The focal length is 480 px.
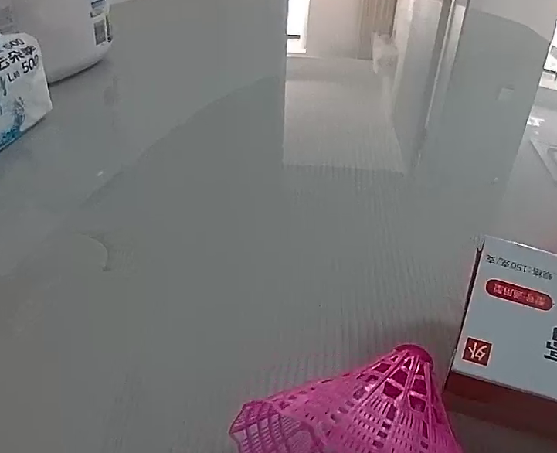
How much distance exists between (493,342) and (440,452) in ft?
0.125

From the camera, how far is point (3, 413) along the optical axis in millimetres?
152

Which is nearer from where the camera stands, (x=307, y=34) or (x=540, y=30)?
(x=307, y=34)

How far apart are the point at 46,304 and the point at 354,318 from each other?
13.7 centimetres

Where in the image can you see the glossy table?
[227,153]

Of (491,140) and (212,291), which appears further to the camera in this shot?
(491,140)

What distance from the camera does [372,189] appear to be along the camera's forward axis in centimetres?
25.8

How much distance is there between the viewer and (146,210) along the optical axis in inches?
9.75

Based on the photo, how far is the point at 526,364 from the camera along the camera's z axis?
11.5 cm

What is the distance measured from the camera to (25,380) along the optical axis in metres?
0.164

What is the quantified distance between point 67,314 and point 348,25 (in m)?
0.523

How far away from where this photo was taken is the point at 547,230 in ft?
0.764

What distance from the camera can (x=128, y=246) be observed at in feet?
0.736

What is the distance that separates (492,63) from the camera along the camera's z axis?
1.623 feet

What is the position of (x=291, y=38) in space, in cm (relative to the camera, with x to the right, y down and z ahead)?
(0.7, -22.0, 52.2)

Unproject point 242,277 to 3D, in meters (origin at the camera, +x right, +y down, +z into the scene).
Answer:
(-0.016, 0.022, 0.203)

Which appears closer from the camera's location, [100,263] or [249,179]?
[100,263]

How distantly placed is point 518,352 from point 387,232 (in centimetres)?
11.5
